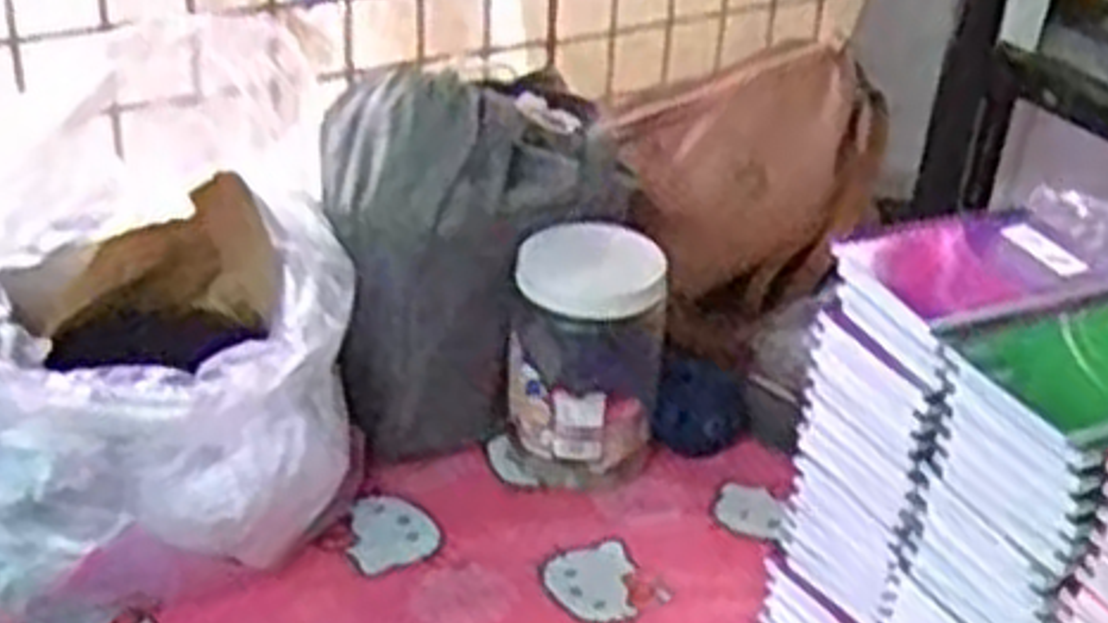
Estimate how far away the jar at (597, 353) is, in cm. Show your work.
Edges: (595, 221), (575, 487)
Actual size ≈ 18.3 cm
Size in the image = √((595 − 575)² + (487 − 221)²) = 267 px
Focal length ≈ 1580 px
Depth = focal length × actual size ÷ size in the image = 1580 × 18.3 ÷ 267 = 108.3 cm
